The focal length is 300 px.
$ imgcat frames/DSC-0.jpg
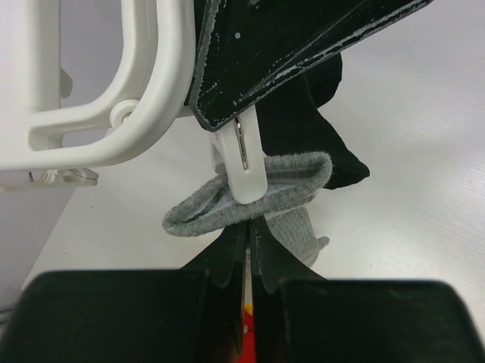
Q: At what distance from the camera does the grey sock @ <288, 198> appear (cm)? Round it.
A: 13 cm
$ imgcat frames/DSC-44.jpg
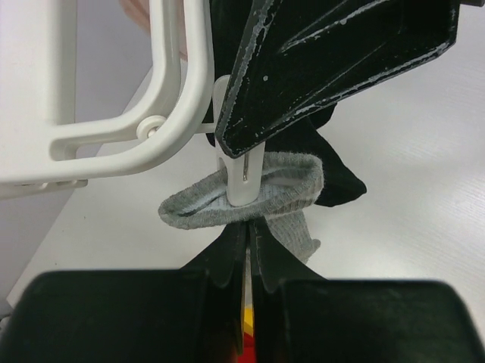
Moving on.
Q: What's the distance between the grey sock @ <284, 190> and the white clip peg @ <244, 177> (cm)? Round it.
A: 2 cm
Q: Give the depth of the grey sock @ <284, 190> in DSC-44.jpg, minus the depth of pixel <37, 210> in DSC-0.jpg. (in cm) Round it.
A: -42 cm
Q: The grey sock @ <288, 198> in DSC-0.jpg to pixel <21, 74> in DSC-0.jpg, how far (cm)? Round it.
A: 10 cm
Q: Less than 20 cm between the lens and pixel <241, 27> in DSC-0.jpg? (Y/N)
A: Y
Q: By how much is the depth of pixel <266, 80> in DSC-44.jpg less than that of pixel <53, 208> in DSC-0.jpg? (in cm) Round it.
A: 49 cm
